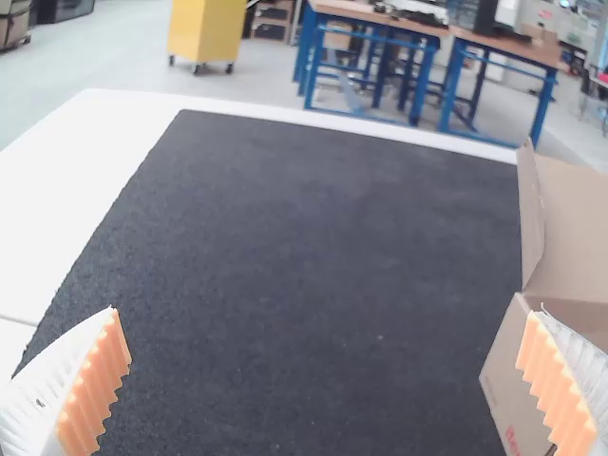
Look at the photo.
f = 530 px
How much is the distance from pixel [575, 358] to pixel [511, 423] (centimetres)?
26.5 centimetres
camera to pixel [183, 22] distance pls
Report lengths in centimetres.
305.2 centimetres
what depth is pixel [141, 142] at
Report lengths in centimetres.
63.1 centimetres
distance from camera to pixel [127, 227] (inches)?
18.1 inches
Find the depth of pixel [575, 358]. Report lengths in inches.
4.2 inches
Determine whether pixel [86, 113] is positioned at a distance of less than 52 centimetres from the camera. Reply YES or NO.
NO
